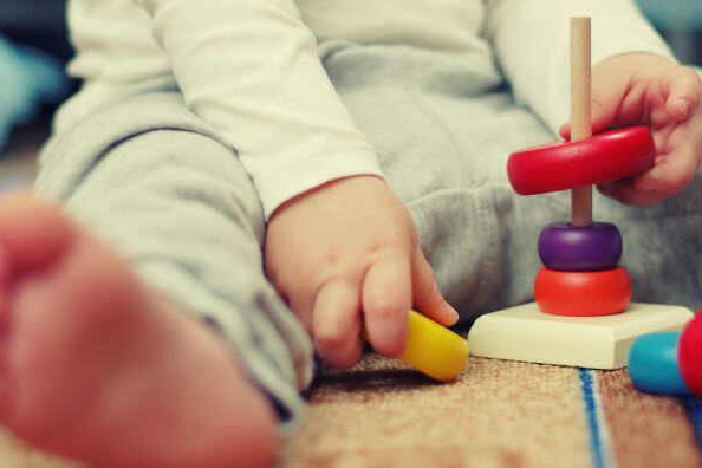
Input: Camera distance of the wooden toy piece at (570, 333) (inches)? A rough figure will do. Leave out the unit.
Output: 27
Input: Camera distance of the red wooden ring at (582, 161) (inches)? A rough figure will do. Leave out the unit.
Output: 26
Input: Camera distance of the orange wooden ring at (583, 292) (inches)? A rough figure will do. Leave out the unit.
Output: 27
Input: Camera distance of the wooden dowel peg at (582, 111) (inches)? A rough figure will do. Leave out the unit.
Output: 27
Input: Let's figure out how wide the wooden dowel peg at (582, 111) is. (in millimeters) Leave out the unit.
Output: 7
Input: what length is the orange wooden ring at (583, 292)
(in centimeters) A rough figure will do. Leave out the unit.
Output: 4
